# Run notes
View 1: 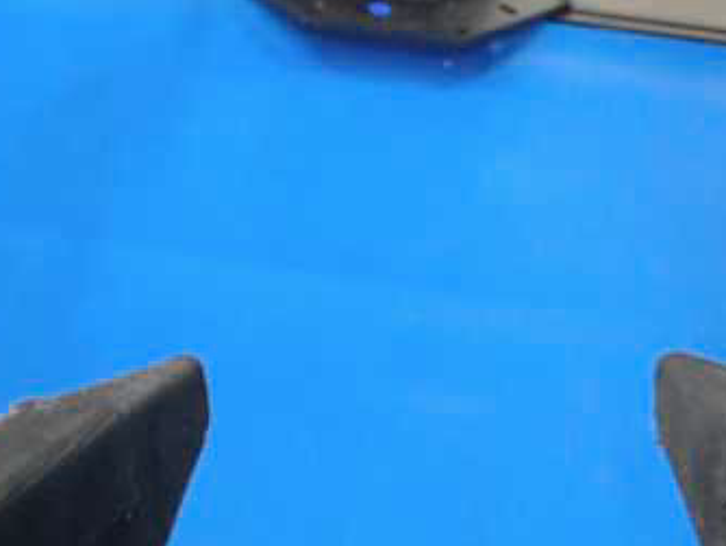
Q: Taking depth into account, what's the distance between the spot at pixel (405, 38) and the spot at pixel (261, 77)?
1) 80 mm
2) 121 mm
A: 1)
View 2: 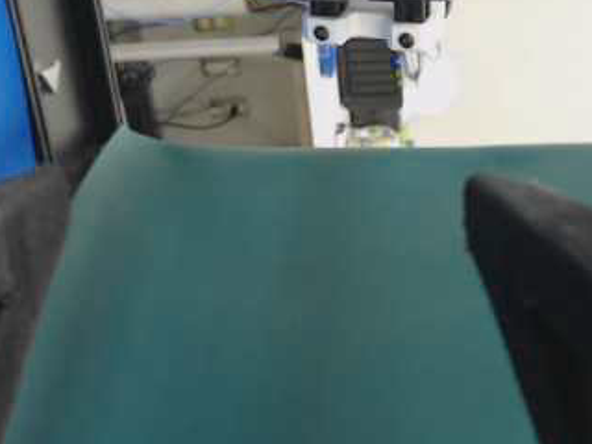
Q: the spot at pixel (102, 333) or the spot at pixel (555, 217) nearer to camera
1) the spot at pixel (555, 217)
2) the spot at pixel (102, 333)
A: 1)
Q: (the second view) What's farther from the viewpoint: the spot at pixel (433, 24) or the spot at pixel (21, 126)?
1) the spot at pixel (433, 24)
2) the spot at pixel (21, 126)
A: 2)
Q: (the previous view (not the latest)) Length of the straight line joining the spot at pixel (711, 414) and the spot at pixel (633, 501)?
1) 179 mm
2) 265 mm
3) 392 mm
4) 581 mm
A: 3)
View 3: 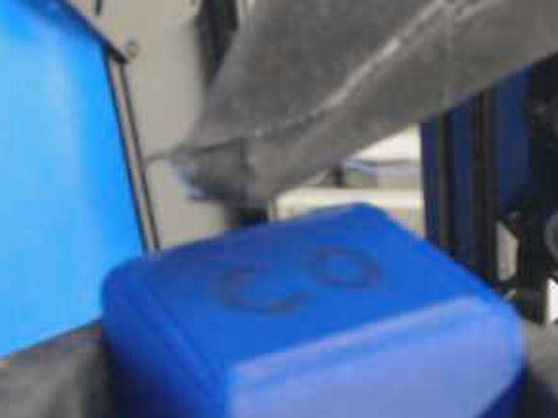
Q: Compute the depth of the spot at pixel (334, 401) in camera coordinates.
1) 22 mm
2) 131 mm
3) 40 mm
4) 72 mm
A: 2)
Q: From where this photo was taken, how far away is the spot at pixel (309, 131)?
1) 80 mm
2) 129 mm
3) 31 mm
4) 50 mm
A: 2)
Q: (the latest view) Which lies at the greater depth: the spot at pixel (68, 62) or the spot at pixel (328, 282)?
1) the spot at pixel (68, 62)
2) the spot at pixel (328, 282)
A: 1)
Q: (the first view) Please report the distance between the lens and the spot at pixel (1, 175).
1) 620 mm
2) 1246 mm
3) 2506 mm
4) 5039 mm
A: 1)
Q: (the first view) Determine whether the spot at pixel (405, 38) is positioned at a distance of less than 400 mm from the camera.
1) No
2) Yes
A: 1)
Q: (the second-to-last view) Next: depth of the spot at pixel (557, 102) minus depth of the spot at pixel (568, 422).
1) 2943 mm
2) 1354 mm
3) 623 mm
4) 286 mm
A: 1)
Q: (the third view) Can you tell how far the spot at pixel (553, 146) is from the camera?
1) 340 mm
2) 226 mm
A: 2)
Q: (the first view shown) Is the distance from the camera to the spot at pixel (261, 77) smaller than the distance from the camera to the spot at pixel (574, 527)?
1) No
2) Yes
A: 1)
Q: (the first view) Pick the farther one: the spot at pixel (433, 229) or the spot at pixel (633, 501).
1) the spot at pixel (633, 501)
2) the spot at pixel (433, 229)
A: 2)
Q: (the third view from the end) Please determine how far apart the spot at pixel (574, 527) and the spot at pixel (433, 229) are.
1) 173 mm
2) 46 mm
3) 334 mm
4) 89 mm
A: 1)
